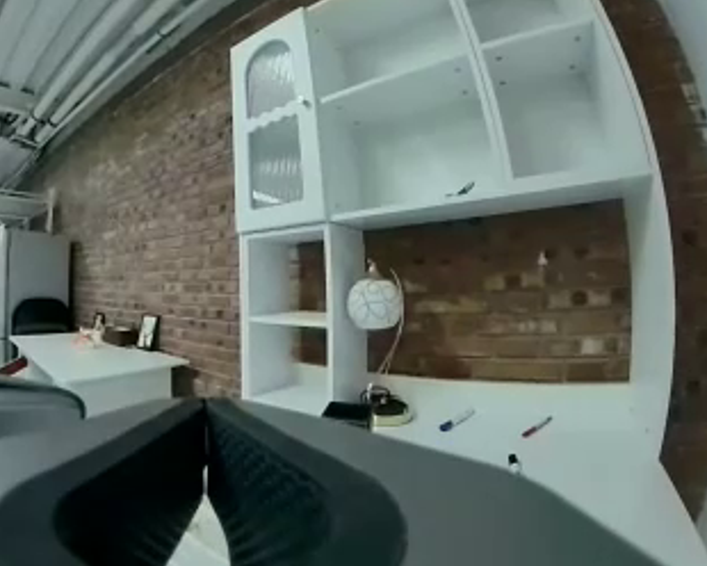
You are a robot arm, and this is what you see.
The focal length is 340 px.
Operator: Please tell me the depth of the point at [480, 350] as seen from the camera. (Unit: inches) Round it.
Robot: around 40 in
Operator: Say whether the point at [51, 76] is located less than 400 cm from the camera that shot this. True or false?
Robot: true
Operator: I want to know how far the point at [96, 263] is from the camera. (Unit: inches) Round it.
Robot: around 75 in
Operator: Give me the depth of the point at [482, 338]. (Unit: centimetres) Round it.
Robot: around 102 cm
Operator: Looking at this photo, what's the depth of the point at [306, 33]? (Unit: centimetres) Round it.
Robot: around 84 cm
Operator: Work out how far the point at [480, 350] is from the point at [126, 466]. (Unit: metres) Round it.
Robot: around 1.05 m
